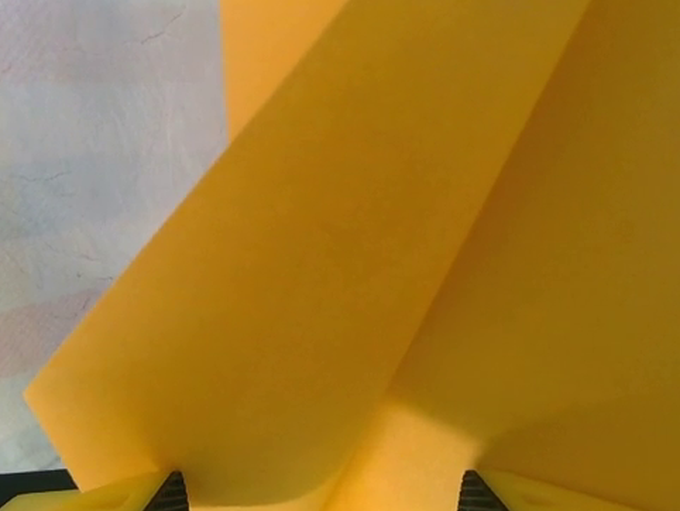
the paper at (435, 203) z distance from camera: 8cm
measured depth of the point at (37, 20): 16cm
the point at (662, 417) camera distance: 7cm
